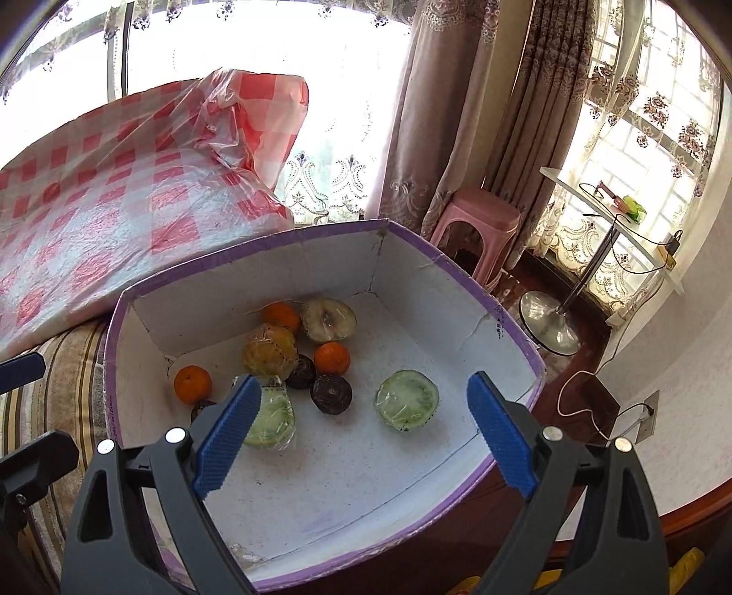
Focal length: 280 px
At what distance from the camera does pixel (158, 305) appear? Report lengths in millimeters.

About 219 millimeters

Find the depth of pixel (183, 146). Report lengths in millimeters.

About 460 millimeters

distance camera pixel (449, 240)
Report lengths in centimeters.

About 132.2 centimeters

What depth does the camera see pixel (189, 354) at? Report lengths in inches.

About 11.0 inches

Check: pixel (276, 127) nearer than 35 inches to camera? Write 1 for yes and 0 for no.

1

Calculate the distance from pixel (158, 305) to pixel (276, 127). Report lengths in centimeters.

About 34.0 centimeters

